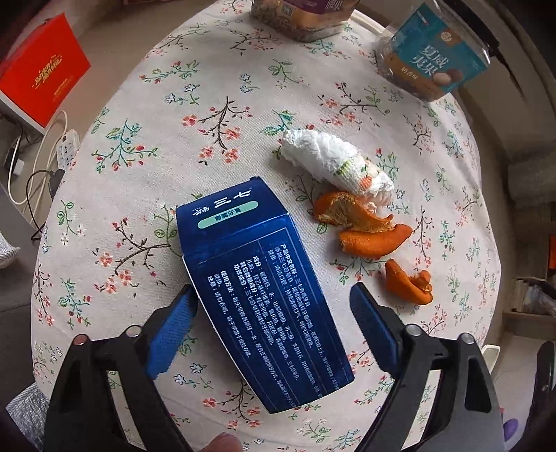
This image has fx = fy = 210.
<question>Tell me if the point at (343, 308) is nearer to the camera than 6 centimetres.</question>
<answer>no</answer>
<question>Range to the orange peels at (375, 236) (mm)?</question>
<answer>140 millimetres</answer>
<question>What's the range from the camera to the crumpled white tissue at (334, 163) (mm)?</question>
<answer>122 millimetres</answer>
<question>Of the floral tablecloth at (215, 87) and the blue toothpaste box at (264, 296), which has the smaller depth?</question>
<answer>the blue toothpaste box</answer>
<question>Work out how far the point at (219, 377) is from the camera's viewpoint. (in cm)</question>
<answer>12.5 centimetres</answer>
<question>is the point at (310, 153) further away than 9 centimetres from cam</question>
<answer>yes</answer>
